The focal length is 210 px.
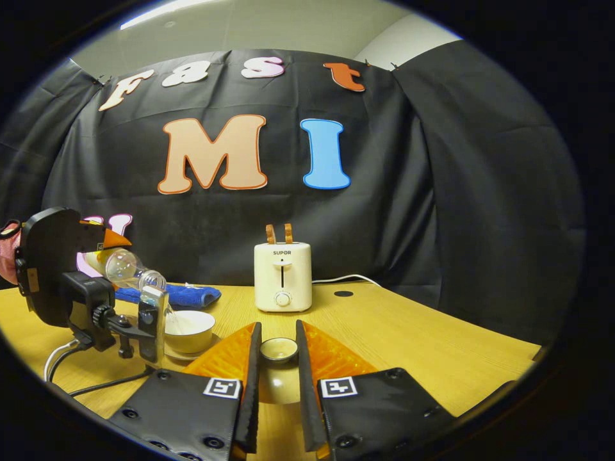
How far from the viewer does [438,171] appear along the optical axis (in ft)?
2.068

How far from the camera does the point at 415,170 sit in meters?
0.668

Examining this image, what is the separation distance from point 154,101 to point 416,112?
1.187 metres

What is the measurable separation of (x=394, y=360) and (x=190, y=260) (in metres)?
0.698

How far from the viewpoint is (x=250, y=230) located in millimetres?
668

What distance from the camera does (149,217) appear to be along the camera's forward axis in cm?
58.0

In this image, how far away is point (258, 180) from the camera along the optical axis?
2.130 ft

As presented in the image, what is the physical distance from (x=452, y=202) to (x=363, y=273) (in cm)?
42.7

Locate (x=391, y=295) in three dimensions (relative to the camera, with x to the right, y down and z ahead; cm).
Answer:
(23.9, 20.2, 52.0)

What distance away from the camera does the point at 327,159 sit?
68.9 centimetres

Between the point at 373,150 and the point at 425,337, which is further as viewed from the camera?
the point at 373,150

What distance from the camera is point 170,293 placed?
0.383 meters

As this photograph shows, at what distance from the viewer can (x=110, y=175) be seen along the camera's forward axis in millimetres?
509

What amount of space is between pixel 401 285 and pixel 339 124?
73.7cm

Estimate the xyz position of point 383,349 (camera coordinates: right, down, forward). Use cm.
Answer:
(11.7, 19.2, 23.9)

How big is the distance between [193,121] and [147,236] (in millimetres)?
524

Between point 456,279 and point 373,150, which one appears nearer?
point 456,279

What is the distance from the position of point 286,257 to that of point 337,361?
1.106 ft

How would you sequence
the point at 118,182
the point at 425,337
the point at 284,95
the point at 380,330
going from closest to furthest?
the point at 425,337, the point at 380,330, the point at 118,182, the point at 284,95

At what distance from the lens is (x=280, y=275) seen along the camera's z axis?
1.361ft

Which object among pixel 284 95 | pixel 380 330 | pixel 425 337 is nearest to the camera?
pixel 425 337

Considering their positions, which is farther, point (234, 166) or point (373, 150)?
point (373, 150)

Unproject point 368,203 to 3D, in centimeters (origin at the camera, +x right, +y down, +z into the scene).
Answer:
(20.7, -10.2, 67.5)
